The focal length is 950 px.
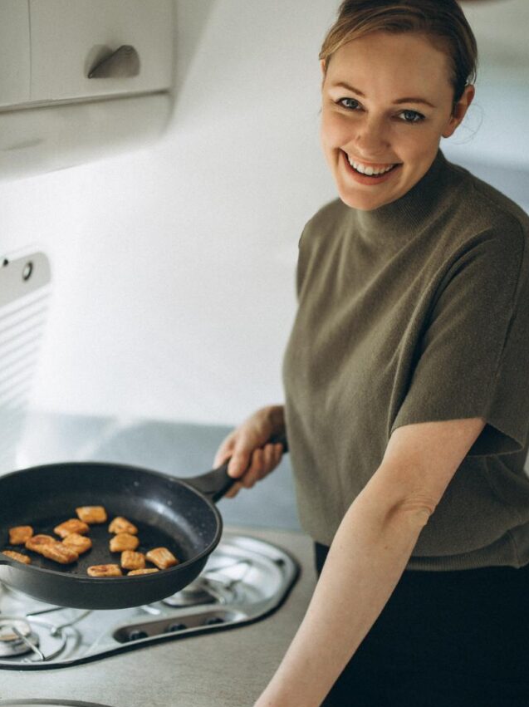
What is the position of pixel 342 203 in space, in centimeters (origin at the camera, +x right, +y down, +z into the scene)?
(10, -20, 123)

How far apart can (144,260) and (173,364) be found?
183mm

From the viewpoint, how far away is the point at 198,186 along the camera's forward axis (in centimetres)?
151

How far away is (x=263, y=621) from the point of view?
1.29 m

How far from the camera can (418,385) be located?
0.91m

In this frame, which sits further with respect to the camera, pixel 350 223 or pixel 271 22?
pixel 271 22

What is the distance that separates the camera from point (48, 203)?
155 cm

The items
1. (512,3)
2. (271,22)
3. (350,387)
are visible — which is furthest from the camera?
(512,3)

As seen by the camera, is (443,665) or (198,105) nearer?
(443,665)

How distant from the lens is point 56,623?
1.26 metres

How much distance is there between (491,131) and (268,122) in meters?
0.52

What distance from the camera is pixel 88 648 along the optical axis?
1200mm

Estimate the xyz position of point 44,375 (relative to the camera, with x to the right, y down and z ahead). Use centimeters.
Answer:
(-38, 4, 164)

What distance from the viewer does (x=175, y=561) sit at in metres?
1.22

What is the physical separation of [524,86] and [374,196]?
1.12 meters

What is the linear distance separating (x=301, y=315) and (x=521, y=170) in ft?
2.55

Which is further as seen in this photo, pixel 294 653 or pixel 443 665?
pixel 443 665

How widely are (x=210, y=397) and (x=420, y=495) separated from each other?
2.47ft

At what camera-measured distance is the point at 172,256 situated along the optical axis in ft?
5.10

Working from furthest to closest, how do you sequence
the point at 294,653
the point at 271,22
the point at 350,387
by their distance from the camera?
the point at 271,22, the point at 350,387, the point at 294,653

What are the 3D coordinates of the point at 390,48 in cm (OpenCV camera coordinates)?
(13, -30, 94)

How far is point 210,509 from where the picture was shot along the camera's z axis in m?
1.25

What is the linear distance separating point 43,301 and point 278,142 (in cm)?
44
